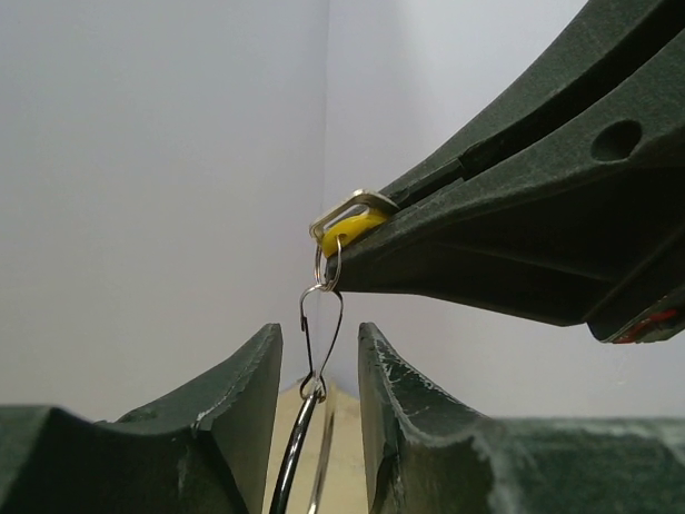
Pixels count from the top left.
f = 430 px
point (x=247, y=117) z distance from camera: 29.6 inches
point (x=313, y=195) z distance from camera: 35.3 inches
point (x=429, y=149) z distance from camera: 29.0 inches
point (x=450, y=414) z distance from camera: 2.8 inches
point (x=386, y=424) z distance from camera: 2.6 inches
point (x=403, y=119) z distance from camera: 30.3 inches
d(point (x=386, y=424), point (x=247, y=117)): 29.8 inches
range to point (x=629, y=195): 4.1 inches
